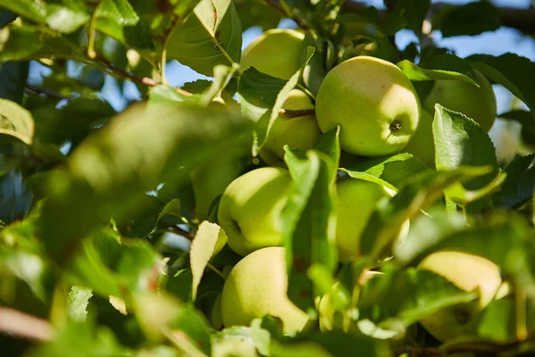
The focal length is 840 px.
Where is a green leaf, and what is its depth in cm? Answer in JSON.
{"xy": [132, 166], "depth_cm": 41.7}
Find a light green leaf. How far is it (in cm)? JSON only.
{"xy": [204, 251], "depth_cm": 53.3}
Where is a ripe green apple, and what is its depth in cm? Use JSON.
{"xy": [368, 106], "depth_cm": 59.9}
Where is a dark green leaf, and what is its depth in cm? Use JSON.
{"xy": [308, 222], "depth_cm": 47.7}
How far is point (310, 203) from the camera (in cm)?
47.7
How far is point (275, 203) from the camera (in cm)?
59.9
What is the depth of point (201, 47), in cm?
63.9
